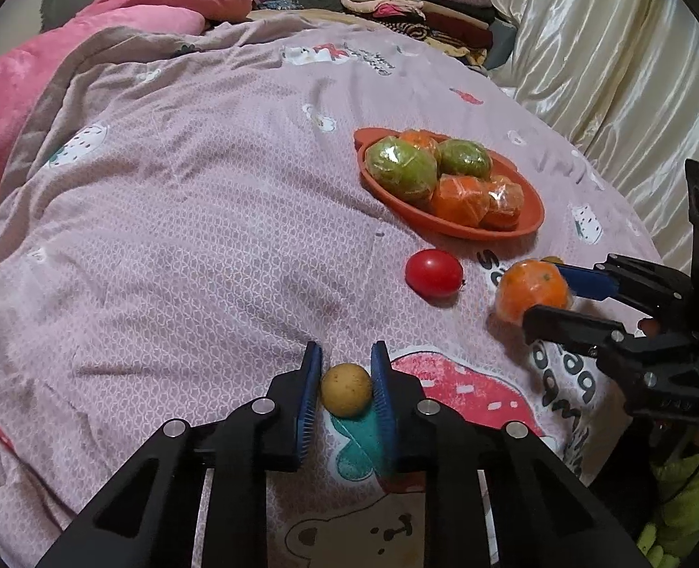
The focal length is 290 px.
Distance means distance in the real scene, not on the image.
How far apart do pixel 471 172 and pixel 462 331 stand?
132mm

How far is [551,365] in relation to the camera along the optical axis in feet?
0.499

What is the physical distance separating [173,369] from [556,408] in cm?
20.6

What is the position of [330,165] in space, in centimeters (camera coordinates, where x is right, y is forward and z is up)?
(-1.3, 20.1, 8.6)

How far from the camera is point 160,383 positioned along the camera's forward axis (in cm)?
9.3

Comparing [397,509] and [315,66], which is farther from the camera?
[315,66]

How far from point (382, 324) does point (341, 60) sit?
0.454 m

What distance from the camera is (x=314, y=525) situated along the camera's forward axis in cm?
8.7

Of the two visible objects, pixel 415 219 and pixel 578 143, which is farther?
pixel 578 143

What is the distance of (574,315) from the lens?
0.343ft

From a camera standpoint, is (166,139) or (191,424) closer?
(191,424)

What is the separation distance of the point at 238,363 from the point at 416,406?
71 millimetres

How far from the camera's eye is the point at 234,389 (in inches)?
4.06

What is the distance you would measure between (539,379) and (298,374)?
0.146m

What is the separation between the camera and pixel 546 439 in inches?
4.69

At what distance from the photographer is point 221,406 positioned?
98 mm

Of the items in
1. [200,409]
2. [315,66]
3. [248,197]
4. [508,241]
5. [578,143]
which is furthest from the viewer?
[578,143]

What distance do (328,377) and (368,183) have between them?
0.418 ft

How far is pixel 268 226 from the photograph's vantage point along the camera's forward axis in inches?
6.17

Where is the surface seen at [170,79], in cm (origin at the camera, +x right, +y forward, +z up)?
(-21.8, 24.1, 25.1)

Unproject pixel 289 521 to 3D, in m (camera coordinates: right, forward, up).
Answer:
(-0.023, 0.084, -0.092)

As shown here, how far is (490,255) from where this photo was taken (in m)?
0.189

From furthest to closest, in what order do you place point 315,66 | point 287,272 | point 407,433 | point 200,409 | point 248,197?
point 315,66 > point 248,197 > point 287,272 > point 200,409 > point 407,433
